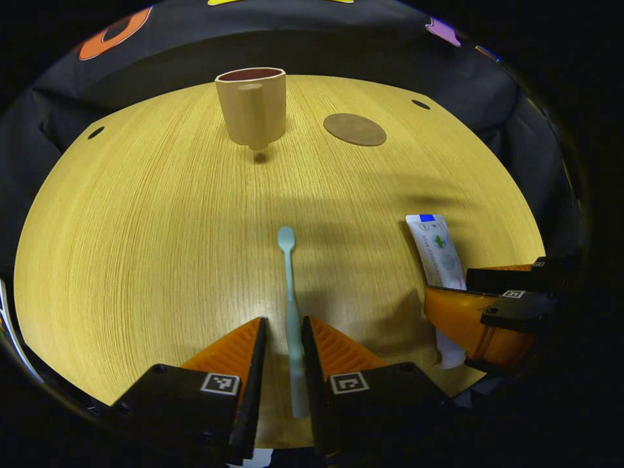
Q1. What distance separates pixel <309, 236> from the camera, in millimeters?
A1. About 162 millimeters

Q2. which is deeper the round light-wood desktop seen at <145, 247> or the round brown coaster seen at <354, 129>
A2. The round brown coaster

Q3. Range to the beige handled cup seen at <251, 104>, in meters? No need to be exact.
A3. About 0.13 meters

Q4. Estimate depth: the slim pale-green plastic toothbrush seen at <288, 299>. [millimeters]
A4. About 136 millimeters

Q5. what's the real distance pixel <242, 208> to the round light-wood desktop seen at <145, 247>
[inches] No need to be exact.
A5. About 4 inches

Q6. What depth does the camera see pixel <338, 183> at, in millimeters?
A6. About 191 millimeters

